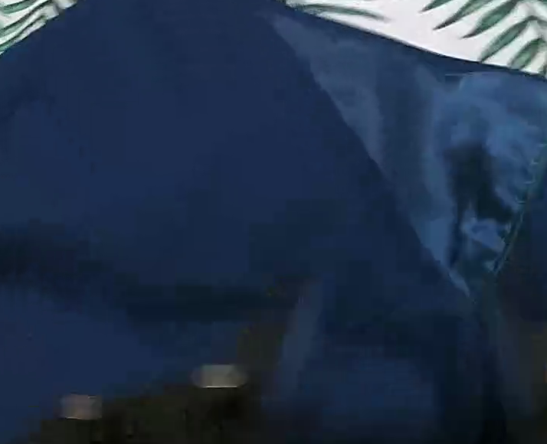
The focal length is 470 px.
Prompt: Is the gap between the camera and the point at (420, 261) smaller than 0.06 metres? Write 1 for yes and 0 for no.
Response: 0

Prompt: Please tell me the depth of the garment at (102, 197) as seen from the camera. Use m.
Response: About 0.135 metres.

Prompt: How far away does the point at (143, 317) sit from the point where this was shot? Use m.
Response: About 0.122 metres.

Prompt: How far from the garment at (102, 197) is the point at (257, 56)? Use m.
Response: About 0.067 metres.

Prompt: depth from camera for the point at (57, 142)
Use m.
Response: About 0.146 metres.

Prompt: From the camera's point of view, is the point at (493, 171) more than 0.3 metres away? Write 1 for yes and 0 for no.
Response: 0

